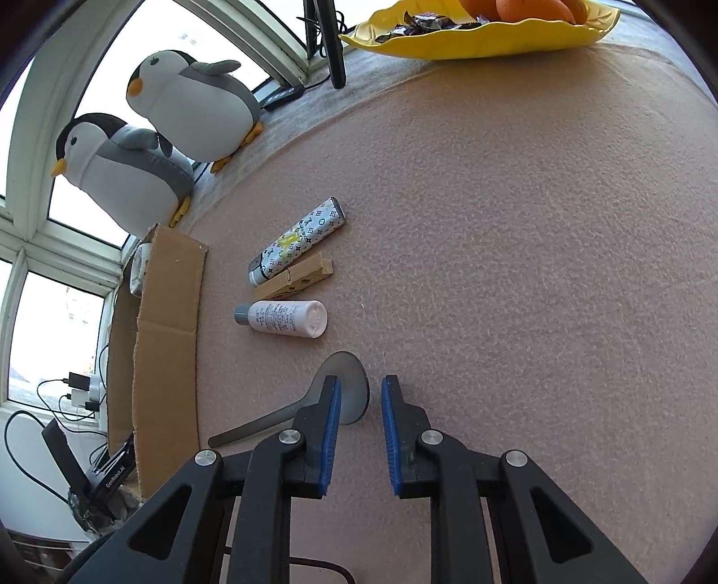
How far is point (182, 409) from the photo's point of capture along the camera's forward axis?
0.188 metres

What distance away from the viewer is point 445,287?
125 mm

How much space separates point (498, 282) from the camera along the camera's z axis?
0.113 metres

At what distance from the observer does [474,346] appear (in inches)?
4.41

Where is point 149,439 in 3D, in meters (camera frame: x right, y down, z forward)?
(-0.161, 0.097, 0.150)

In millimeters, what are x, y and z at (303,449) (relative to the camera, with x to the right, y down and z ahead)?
(-17, 40, 74)

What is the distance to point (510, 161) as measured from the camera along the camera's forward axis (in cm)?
12.0

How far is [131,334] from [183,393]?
0.592 ft

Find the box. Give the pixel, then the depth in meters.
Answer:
(168, 315), 0.197 meters

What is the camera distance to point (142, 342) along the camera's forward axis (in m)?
0.167

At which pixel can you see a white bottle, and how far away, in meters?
(285, 319), 0.143 meters

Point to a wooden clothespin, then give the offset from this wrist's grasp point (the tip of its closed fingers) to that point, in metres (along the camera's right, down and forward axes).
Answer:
(294, 281), offset (-0.040, -0.055, 0.030)

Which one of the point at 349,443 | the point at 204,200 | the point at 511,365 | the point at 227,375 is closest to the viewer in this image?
the point at 511,365

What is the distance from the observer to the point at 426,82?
165 mm

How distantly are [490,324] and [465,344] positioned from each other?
0.047ft

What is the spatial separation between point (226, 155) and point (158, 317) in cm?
24.2

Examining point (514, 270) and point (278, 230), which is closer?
point (514, 270)

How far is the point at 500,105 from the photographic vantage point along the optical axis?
0.129 meters

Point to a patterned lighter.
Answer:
[298, 241]

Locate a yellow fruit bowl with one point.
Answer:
(475,32)

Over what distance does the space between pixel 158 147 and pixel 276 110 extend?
19.3 centimetres

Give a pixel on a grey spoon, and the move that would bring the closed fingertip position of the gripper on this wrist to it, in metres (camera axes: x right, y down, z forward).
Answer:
(348, 391), offset (-0.006, 0.000, -0.005)
